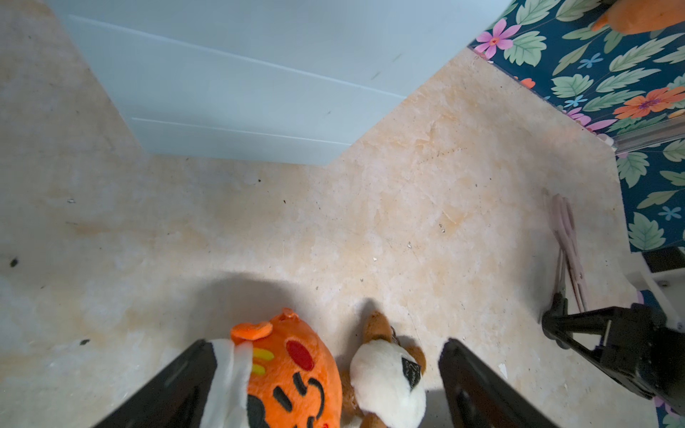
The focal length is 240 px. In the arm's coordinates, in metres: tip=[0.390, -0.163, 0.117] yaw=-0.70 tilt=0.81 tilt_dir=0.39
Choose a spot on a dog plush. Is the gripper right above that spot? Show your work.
Dog plush: at (384, 393)
Spot straight below the gripper: (284, 320)
Offset right in the image ≈ 0.074 m
Offset up in the image ≈ -0.050 m
Image right, in the arm's axes = (cos(yaw), sin(yaw)) = (cos(-0.70), sin(-0.70)) = (0.765, -0.644)
Image up, in the arm's axes = (-sin(yaw), cos(yaw)) = (0.644, 0.765)
Move = offset right × image right + offset up × image up = 0.074 × (0.765, -0.644) + (-0.050) × (0.644, 0.765) = (0.024, -0.086) m
Goal = tip + move = (0.390, -0.163) + (0.024, -0.086) = (0.414, -0.249) m
Distance to move = √(0.024² + (-0.086)²) = 0.089 m
Lined up (within 0.02 m)? 0.089 ≥ 0.02, so no
